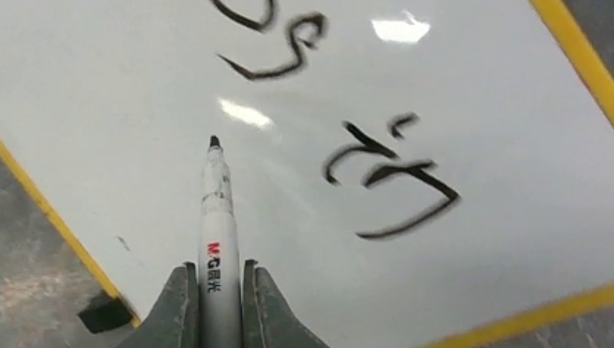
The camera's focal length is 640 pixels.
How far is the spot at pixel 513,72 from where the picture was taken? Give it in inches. About 7.0 inches.
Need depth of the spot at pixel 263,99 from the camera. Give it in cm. Roughly 20.9 centimeters.
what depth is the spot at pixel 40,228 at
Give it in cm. Close to 29.7 centimeters.
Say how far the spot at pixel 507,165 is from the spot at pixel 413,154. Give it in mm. About 27 millimeters, straight-line.
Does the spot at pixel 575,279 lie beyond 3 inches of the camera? yes
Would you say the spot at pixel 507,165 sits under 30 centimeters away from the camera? yes
